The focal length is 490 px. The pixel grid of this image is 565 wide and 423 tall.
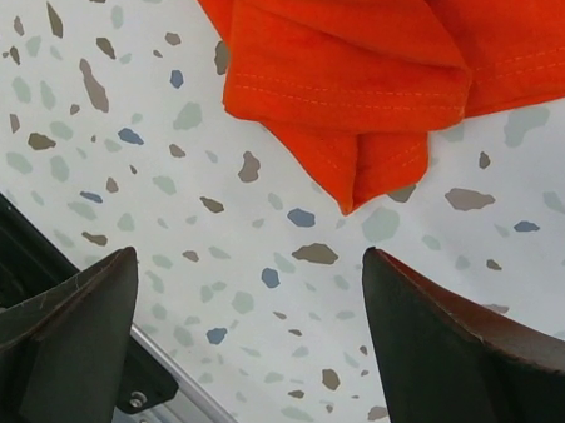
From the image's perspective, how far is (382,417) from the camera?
1.161ft

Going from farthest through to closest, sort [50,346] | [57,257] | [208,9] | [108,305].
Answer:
[57,257] → [208,9] → [108,305] → [50,346]

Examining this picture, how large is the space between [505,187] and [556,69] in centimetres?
6.0

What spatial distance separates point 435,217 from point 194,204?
0.136m

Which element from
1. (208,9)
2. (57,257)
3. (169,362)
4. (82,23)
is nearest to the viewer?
(208,9)

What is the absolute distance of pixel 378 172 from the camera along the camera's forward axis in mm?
239

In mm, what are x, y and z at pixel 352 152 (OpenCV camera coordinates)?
(32, -27, 226)

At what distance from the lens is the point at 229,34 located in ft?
0.716

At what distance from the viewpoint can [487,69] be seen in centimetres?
21.2

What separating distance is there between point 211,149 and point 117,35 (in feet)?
0.252

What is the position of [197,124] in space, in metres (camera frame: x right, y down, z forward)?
(-0.047, -0.047, 0.266)

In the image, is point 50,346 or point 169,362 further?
point 169,362

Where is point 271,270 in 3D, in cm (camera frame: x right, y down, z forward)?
(-0.7, 3.7, 30.8)

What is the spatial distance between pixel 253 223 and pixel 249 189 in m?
0.023

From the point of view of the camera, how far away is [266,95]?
0.219m

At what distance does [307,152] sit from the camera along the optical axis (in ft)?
0.761

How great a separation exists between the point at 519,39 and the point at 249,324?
232 millimetres

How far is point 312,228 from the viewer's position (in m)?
0.284

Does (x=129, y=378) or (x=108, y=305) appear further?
(x=129, y=378)

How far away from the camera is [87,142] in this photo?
28.9cm

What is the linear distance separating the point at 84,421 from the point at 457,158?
20.1 centimetres

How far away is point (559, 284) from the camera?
265 mm

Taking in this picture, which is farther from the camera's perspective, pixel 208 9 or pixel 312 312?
pixel 312 312
